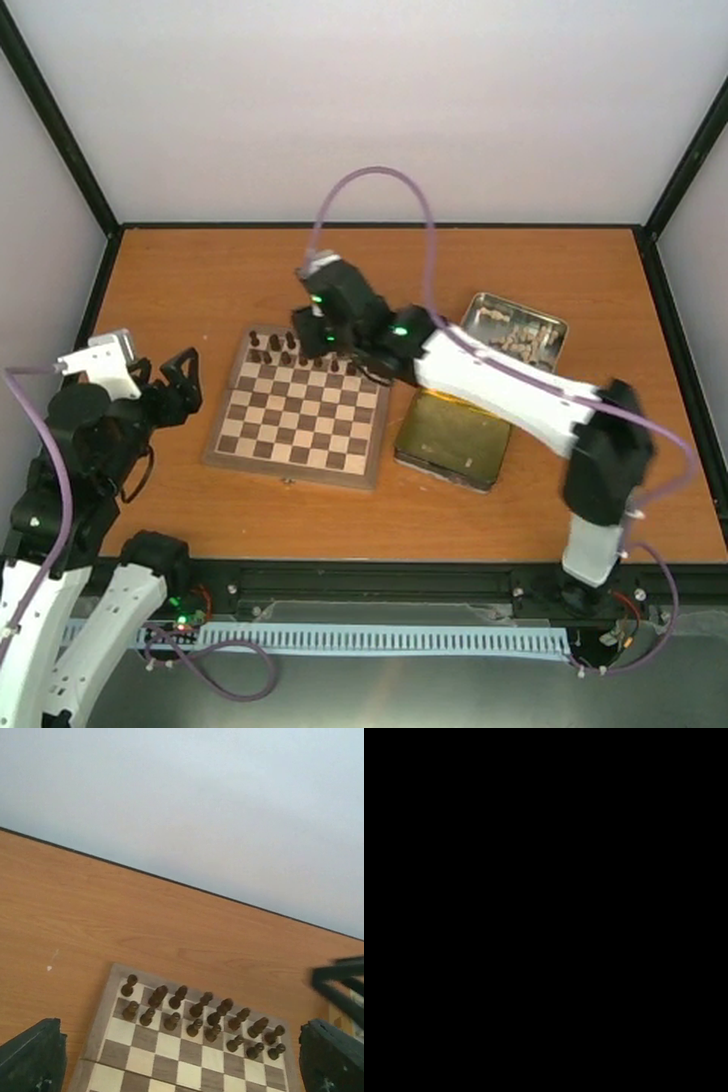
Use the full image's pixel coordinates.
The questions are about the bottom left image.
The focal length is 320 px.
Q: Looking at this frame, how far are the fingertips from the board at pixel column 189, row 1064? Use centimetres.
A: That's about 32.1 centimetres.
